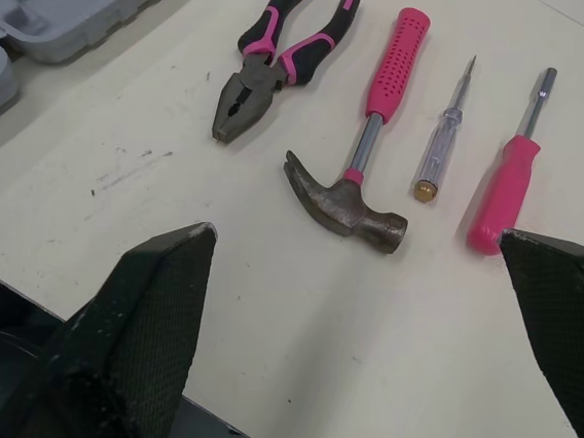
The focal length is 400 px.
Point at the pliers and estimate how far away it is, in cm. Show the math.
Position in the image: (248, 94)
Edge pixels: (247, 31), (309, 81)
Span in the image = sqrt((309 - 247)**2 + (81 - 31)**2) = 80 px
Physical span ~ 4.7 cm
Distance from the camera = focal length * physical span / span in the image = 400 * 4.7 / 80 = 23.5 cm
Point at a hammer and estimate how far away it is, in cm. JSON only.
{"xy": [336, 207], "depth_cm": 20.9}
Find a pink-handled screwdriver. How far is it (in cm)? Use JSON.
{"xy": [499, 210], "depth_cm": 22.0}
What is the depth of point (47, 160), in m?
0.20
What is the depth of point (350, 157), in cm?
23.5
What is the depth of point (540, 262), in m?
0.09
